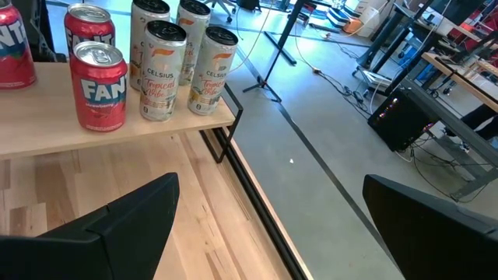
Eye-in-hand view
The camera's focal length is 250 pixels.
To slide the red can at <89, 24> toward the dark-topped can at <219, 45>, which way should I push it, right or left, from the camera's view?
right
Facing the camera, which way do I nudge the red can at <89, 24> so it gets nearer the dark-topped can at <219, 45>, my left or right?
left
